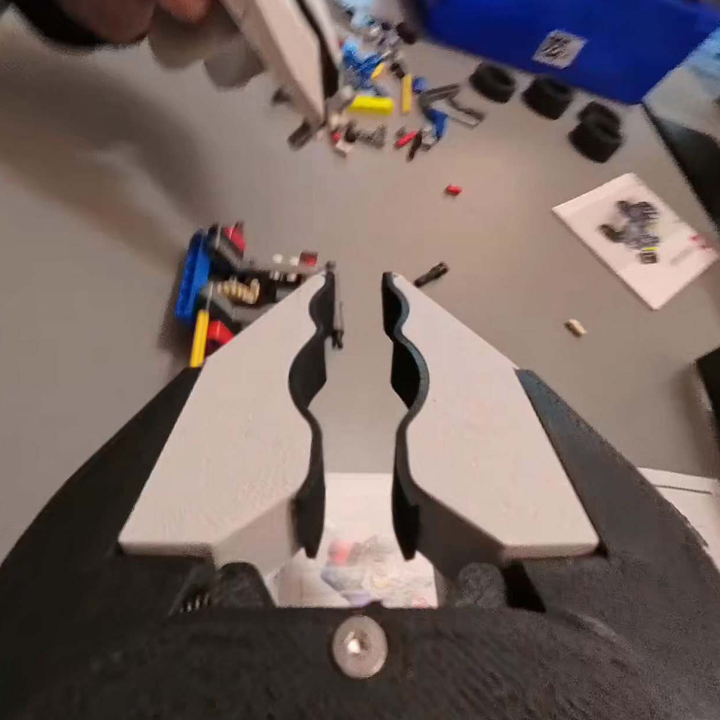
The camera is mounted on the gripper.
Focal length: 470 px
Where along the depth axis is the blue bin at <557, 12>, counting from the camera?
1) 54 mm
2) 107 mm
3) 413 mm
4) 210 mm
3

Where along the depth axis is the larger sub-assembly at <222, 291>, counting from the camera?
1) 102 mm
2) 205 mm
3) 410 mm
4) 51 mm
2

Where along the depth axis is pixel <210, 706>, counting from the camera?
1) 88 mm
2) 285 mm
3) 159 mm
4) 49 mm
4

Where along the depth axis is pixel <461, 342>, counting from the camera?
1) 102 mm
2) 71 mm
1

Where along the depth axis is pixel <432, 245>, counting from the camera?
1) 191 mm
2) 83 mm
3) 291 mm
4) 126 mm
3

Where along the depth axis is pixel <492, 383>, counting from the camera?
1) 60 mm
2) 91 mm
2

